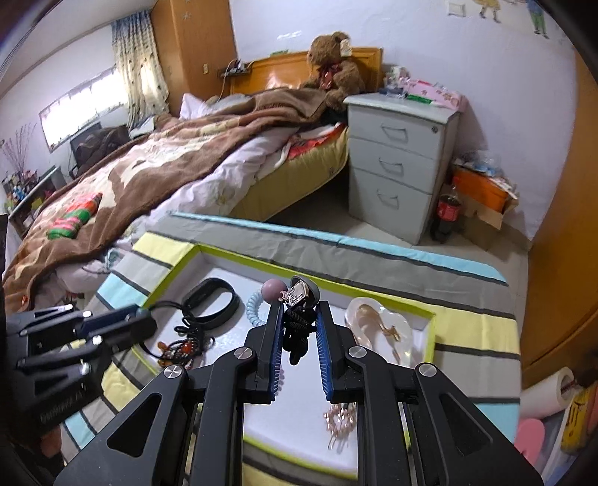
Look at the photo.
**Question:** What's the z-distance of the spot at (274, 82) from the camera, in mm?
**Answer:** Approximately 1381 mm.

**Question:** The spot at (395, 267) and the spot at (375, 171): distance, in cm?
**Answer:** Approximately 73.0 cm.

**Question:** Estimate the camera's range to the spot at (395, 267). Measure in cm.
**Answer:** Approximately 25.2 cm.

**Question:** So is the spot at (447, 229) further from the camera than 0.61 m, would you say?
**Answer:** Yes.

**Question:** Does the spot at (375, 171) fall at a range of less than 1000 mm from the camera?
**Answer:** Yes.

